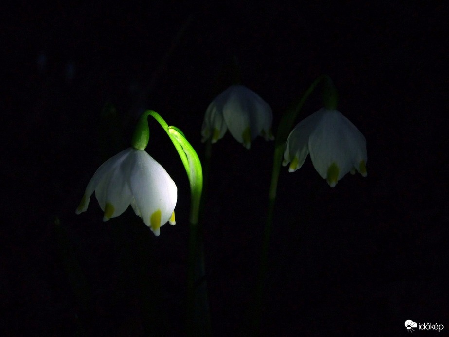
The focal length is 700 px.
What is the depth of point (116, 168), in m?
0.172
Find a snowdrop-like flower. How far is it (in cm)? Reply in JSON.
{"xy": [133, 188], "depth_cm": 16.9}
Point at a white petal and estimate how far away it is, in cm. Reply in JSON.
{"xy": [151, 187], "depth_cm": 17.0}
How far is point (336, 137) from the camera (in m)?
0.185
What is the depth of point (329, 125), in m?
0.186
